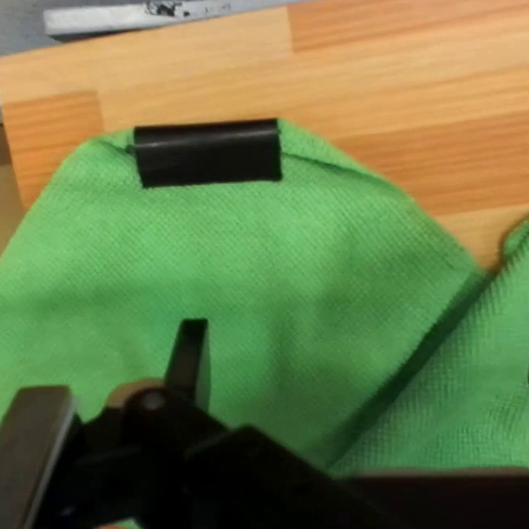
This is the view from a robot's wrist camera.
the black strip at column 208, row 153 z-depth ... 21.1 cm
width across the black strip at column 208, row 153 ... 2.0 cm
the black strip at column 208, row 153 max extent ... 5.1 cm
